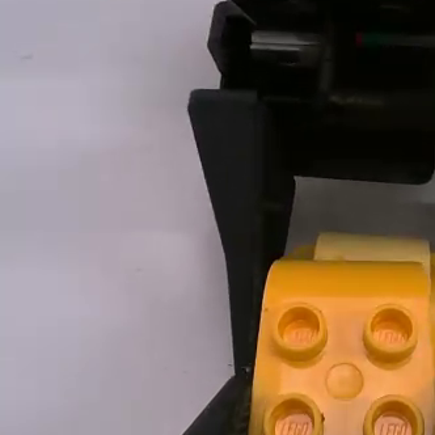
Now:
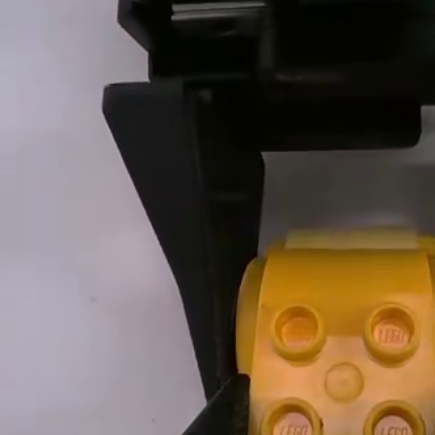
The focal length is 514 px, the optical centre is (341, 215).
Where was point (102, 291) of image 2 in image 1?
[144, 284]
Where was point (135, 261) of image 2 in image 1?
[176, 261]
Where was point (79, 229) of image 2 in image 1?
[127, 232]
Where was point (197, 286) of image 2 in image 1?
[248, 261]
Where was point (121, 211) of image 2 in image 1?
[166, 220]
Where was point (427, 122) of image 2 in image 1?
out of view
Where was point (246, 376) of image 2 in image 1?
on the gripper
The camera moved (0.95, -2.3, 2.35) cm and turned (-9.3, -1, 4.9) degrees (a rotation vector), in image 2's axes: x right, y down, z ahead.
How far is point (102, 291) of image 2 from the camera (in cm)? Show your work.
Match in image 1: (144, 284)
Lens distortion: small
Without the rotation = (144, 284) rotated by (9.3, 1, -4.9) degrees = (159, 216)
Disparity in y = 216 - 291 = -75 px
Pixels from centre = 216 - 215 = 1 px
Depth = (focal length · move down - pixels from centre · move ahead) / disparity = (514 · (-2.3) - 1 · 2.35) / (-75) = (-1182.2 - 2.35) / (-75) = -1184.55 / (-75) = 15.8 cm
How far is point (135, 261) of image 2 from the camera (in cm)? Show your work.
Match in image 1: (176, 261)
Lens distortion: small
Without the rotation = (176, 261) rotated by (9.3, 1, -4.9) degrees = (187, 191)
Disparity in y = 191 - 261 = -70 px
Pixels from centre = 191 - 215 = -24 px
Depth = (focal length · move down - pixels from centre · move ahead) / disparity = (514 · (-2.3) - (-24) · 2.35) / (-70) = (-1182.2 - (-56.4)) / (-70) = -1125.8 / (-70) = 16.1 cm
